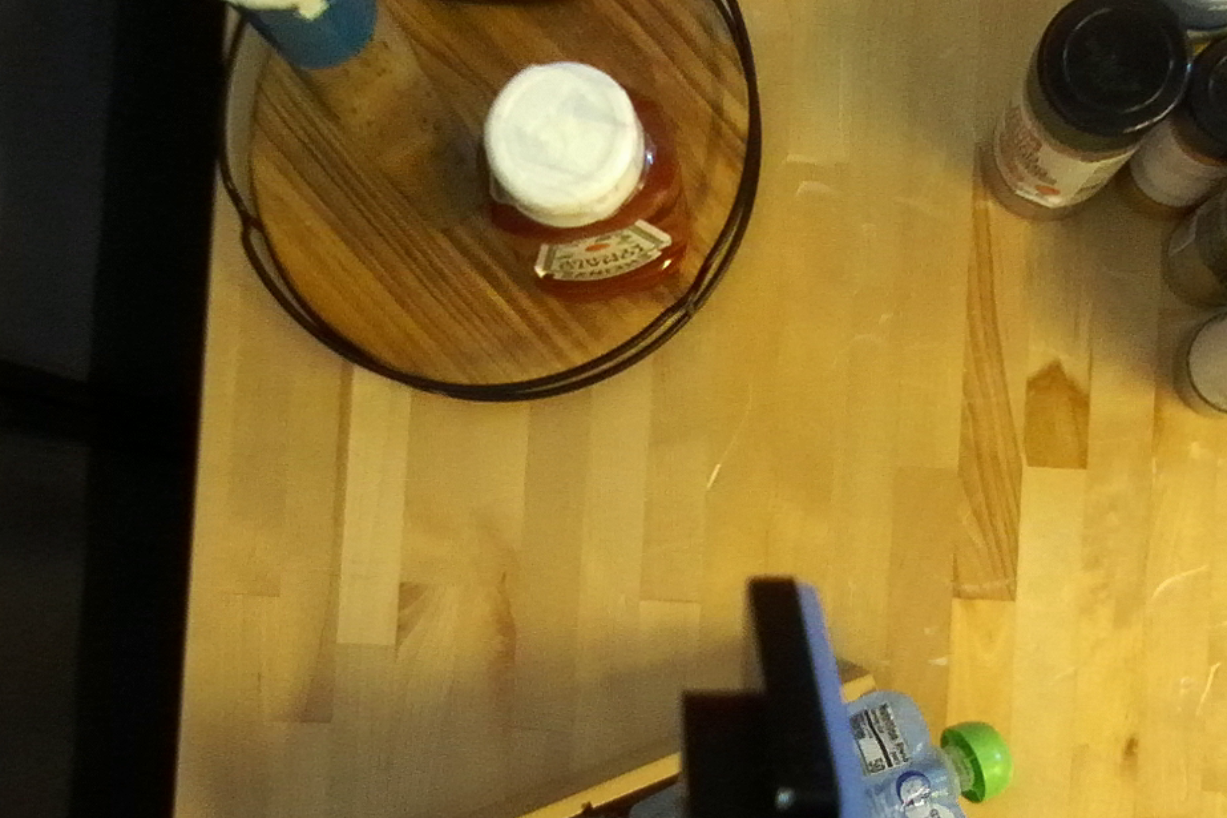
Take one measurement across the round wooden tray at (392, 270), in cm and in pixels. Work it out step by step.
True span ≈ 24.8 cm
Opposite edges: (223, 179), (757, 98)
Span in pixels = √((757 - 223)² + (179 - 98)²) = 540 px
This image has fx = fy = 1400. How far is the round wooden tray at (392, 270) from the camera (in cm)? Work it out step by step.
Distance = focal length · true span / span in pixels = 1400 · 24.8 / 540 = 64.3 cm
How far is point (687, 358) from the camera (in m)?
0.64
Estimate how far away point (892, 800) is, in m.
0.52
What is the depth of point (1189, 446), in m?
0.62
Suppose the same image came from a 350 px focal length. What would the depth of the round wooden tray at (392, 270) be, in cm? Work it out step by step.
Distance = focal length · true span / span in pixels = 350 · 24.8 / 540 = 16.1 cm
